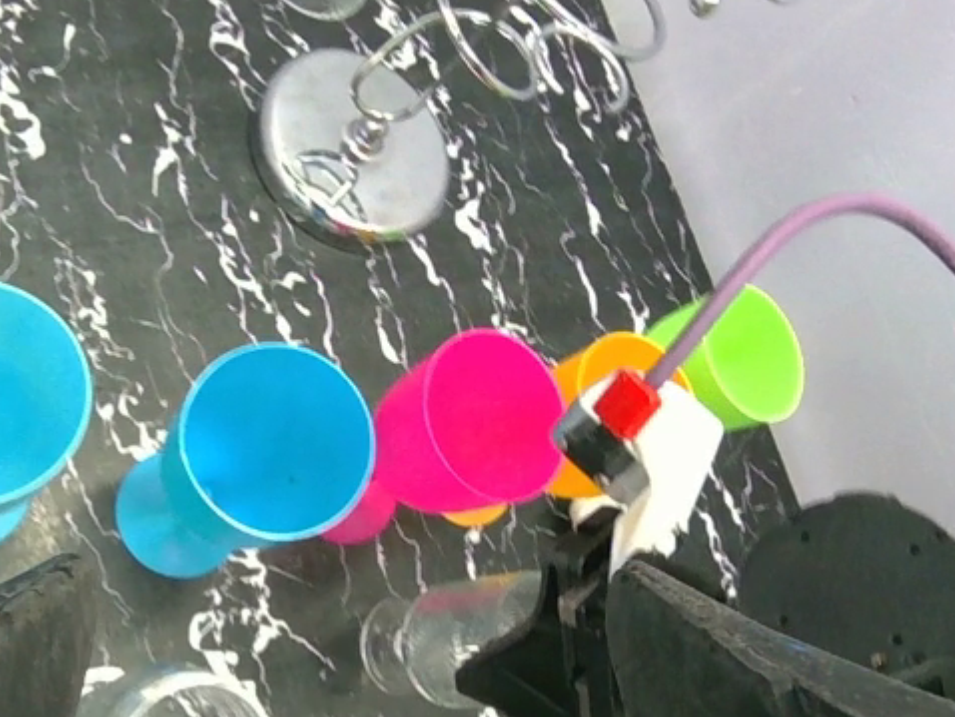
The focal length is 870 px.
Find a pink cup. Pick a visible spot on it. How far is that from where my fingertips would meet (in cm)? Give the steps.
Where the fingertips would meet: at (348, 576), depth ≈ 14.9 cm
Pink cup: at (474, 406), depth ≈ 45.9 cm
Ahead = object depth - fingertip depth = 45.9 - 14.9 = 31.0 cm
Right of the fingertips ≈ 6.2 cm
Down from the fingertips ≈ -5.3 cm
Distance = √(ahead² + right² + down²) = √(31.0² + 6.2² + (-5.3)²) = 32.1 cm
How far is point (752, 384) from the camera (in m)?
0.495
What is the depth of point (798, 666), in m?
0.095
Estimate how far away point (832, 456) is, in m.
0.735
